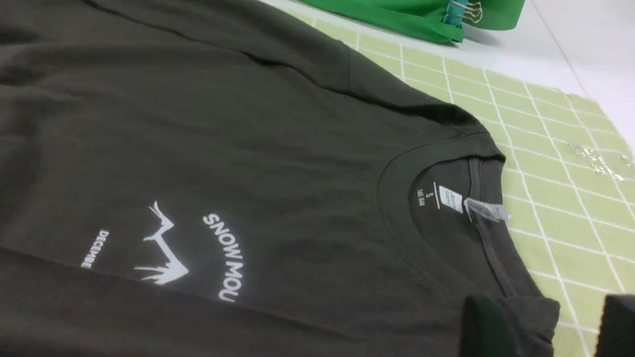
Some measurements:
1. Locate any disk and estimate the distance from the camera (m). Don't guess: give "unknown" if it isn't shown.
unknown
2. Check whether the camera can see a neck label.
Yes.
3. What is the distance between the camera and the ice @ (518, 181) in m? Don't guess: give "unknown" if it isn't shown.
unknown
